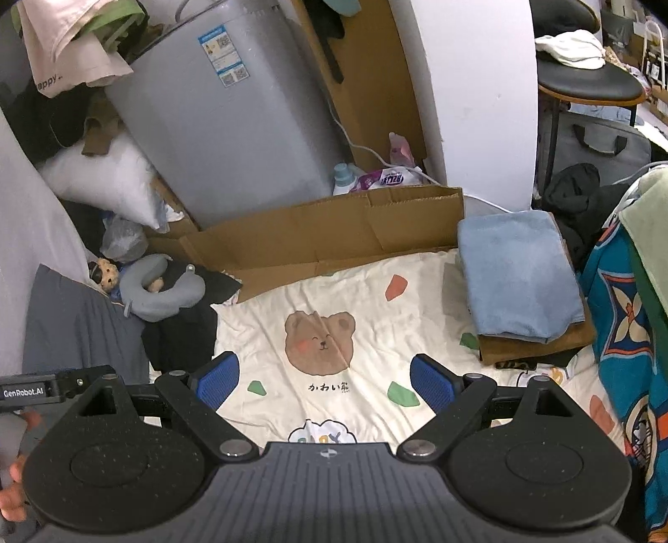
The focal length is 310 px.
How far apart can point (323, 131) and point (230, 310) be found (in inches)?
24.62

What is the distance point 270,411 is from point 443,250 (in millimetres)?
627

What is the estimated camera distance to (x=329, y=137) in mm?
921

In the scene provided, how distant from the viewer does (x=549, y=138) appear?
2.182 ft

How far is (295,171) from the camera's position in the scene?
782mm

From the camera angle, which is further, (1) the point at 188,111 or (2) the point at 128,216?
(2) the point at 128,216

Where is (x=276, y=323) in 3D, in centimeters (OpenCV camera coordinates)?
(-16.2, 14.6, 85.4)

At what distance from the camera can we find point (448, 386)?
0.09 meters

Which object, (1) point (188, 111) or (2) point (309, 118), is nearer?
(1) point (188, 111)

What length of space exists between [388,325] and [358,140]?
596mm

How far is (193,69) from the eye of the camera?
1.781ft

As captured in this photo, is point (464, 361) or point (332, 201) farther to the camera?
point (332, 201)

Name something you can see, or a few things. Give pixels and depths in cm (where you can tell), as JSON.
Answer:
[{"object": "dark grey cushion", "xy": [78, 326], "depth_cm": 66.4}, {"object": "black garment", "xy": [178, 339], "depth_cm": 83.5}, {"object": "folded light-blue cloth", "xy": [518, 276], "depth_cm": 55.2}, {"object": "blue patterned cloth", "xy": [627, 318]}]

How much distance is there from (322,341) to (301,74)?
29.61 inches

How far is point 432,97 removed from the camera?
53.2 centimetres

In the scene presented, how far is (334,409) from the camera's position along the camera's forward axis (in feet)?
2.15

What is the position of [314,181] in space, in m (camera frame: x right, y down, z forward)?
(-0.052, -0.246, 0.818)

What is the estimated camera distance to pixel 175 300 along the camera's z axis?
2.789ft
